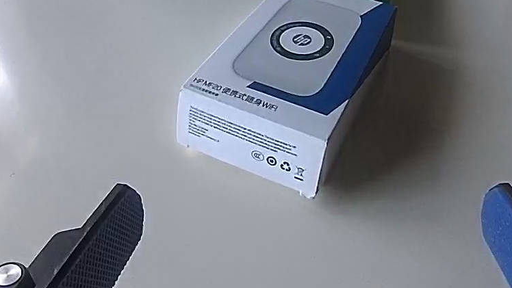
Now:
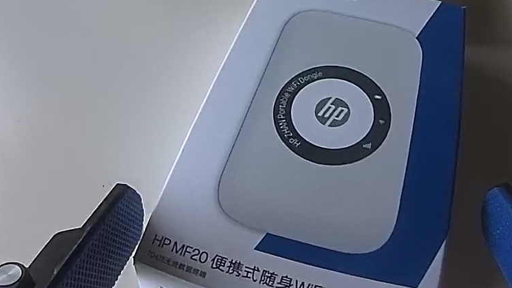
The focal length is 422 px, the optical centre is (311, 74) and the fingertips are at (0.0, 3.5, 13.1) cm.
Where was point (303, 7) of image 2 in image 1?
out of view
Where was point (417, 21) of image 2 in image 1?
[364, 9]
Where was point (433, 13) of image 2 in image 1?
[375, 7]
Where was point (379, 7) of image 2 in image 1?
[343, 1]
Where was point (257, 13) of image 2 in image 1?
out of view
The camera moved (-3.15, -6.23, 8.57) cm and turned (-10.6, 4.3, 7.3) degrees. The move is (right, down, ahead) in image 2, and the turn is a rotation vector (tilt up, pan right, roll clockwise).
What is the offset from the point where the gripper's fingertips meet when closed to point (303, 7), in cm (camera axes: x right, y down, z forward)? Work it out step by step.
Match in image 1: out of view, so can't triangulate
Estimated depth ≈ 13.9 cm
Right of the camera = (x - centre x) * depth / focal length = (303 - 311) * 13.9 / 422 = -0.3 cm
Down from the camera = (y - centre y) * depth / focal length = (7 - 74) * 13.9 / 422 = -2.2 cm
From the fingertips = (right, down, depth) - fingertips = (-0.3, -2.2, 13.9) - (0.0, 3.5, 13.1) = (-0.3, -5.7, 0.8) cm
Is that point where the fingertips would close? no
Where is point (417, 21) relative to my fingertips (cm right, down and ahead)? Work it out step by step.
Match in image 1: (364, 9)
Lens distortion: small
With the camera's turn undone = (364, 9) rotated by (10.6, -4.3, -7.3) degrees = (320, -78)
Shift in y = -78 - 21 = -99 px
Pixels from centre = -78 - 74 = -152 px
Depth = (focal length * move down - pixels from centre * move ahead) / shift = (422 * (-6.23) - (-152) * 8.57) / (-99) = (-2629.06 - (-1302.64)) / (-99) = -1326.42 / (-99) = 13.4 cm
Right of the camera = (x - centre x) * depth / focal length = (417 - 311) * 13.4 / 422 = 3.4 cm
Down from the camera = (y - centre y) * depth / focal length = (21 - 74) * 13.4 / 422 = -1.7 cm
From the fingertips = (right, down, depth) - fingertips = (3.4, -1.7, 13.4) - (0.0, 3.5, 13.1) = (3.4, -5.2, 0.3) cm
Is that point where the fingertips would close? no
